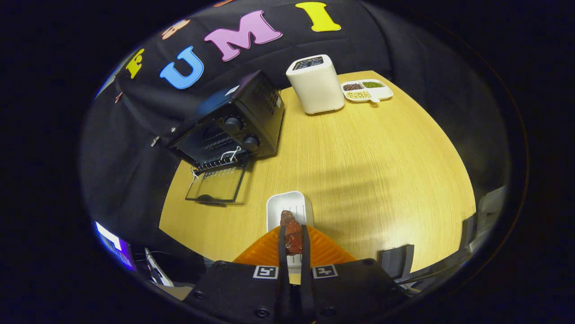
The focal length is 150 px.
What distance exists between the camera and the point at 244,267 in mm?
61

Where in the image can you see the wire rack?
[219, 164]

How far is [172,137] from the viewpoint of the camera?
0.329 m

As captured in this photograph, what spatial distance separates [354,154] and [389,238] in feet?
0.670

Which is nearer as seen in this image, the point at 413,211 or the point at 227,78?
the point at 413,211

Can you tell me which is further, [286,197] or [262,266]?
[286,197]

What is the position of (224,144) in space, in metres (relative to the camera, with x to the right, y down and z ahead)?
(-0.221, -0.090, 0.447)

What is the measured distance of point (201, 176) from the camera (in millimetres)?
487

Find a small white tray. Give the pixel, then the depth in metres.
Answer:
[281, 204], 0.269 metres

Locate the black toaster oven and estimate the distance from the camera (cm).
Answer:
(234, 121), 26.1 cm

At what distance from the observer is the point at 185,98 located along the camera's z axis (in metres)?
0.658

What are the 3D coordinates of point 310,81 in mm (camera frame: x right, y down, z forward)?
(46, -238, 293)

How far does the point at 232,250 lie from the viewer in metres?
0.277

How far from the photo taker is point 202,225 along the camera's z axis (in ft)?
1.179

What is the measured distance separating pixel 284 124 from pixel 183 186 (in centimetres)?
53.7

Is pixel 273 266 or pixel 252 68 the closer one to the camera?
pixel 273 266

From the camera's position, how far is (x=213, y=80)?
2.002ft

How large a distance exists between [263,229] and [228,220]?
4.48 inches

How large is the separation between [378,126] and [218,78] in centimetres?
83.7

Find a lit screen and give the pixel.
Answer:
(114, 245)

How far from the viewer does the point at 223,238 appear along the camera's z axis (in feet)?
1.004

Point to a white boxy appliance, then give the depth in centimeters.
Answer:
(316, 83), 29.8 centimeters
